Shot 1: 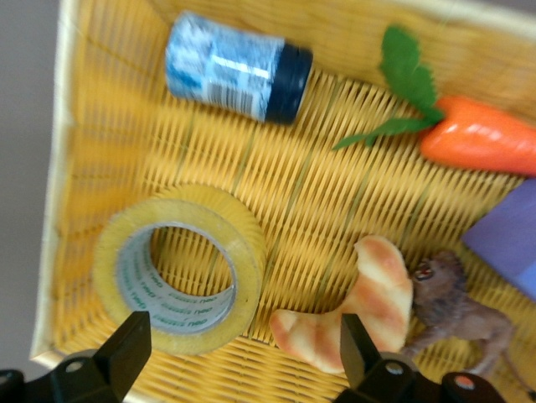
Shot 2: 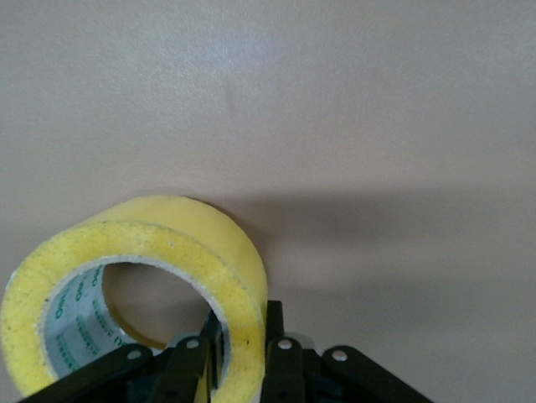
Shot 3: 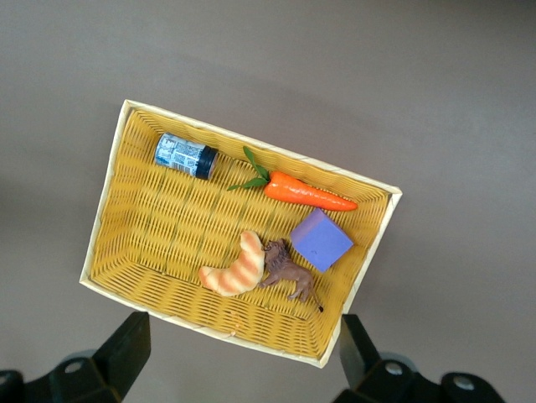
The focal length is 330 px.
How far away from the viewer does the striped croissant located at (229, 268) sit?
Approximately 50.3 cm.

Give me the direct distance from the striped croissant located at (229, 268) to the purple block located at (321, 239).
Approximately 15.2 cm.

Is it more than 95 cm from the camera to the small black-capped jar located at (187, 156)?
No.

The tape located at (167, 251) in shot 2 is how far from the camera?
Approximately 12.1 cm.

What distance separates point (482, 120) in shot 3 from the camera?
Approximately 47.8 cm.

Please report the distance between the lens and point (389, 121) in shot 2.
Approximately 17.0 cm.

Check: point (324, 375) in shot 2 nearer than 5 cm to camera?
No.

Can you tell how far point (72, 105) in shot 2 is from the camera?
Approximately 17.1 cm.

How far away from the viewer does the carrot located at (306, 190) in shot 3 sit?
Approximately 46.9 cm.

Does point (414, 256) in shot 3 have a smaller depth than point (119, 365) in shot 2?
No.

